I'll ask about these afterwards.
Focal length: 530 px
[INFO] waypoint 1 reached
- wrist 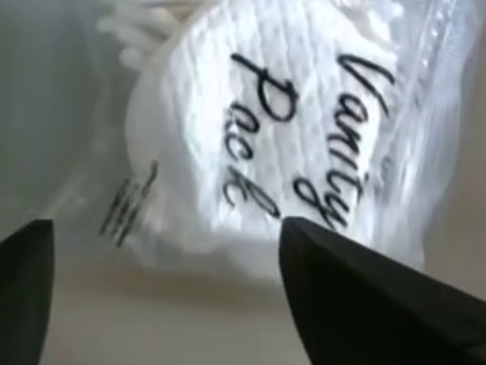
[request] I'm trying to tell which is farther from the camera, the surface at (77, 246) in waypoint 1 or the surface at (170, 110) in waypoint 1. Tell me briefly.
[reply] Farther: the surface at (77, 246) in waypoint 1
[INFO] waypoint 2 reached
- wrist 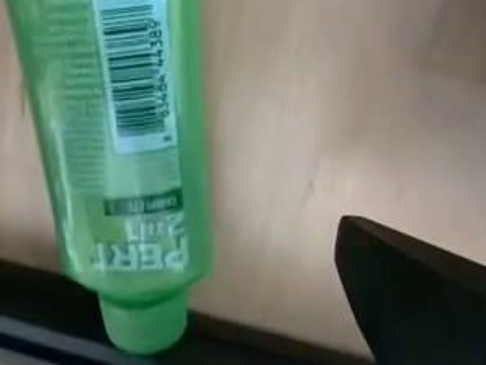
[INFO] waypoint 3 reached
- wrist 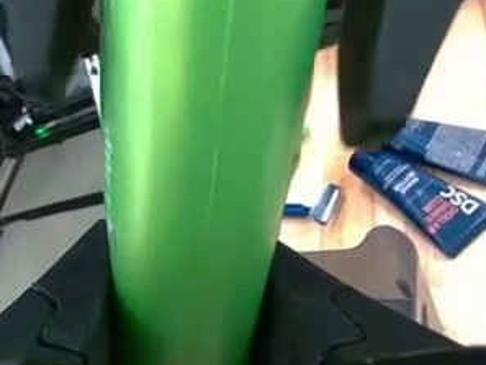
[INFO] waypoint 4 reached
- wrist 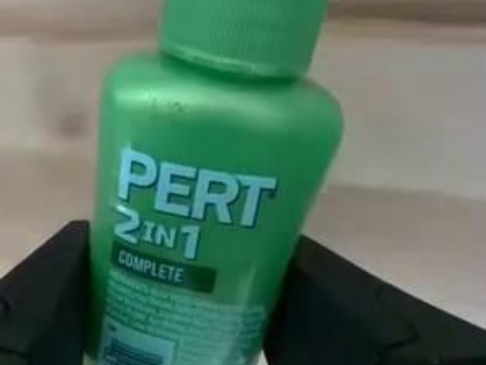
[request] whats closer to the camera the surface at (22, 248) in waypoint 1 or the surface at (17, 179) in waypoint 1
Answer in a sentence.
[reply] That's the surface at (22, 248) in waypoint 1.
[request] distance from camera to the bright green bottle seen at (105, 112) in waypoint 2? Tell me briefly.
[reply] Roughly 9.9 cm.
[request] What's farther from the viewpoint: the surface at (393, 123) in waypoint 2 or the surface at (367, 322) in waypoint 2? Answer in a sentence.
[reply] The surface at (393, 123) in waypoint 2 is further.
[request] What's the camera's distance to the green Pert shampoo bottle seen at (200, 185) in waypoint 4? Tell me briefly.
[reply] Looks like 7.2 cm.
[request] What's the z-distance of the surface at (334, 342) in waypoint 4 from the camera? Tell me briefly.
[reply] Around 7.7 cm.
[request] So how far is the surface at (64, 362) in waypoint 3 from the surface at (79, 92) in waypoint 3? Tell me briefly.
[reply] Somewhere around 77.1 cm.
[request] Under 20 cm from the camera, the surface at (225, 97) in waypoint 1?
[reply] Yep
